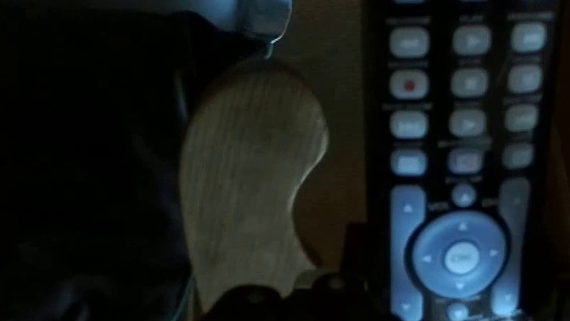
[request] Give me the range from the camera to the remote at (465, 141). (in mm)
[reply] 127 millimetres.
[request] Distance of the armrest at (246, 170) from the lens? (in mm)
[reply] 229 millimetres.
[request] How far does the point at (556, 27) lie from the point of view of this shot? (in mm)
[reply] 118 millimetres.
[request] At what distance from the camera does the point at (331, 70) appear? (in mm)
[reply] 905 millimetres.
[request] What depth would a depth sensor at the camera report for the point at (135, 141)? (in mm)
[reply] 327 millimetres.
[request] What's the camera's distance to the point at (410, 74)? (in mm)
[reply] 122 millimetres.
[request] Report the depth value at the point at (454, 278). (in mm)
[reply] 138 millimetres.
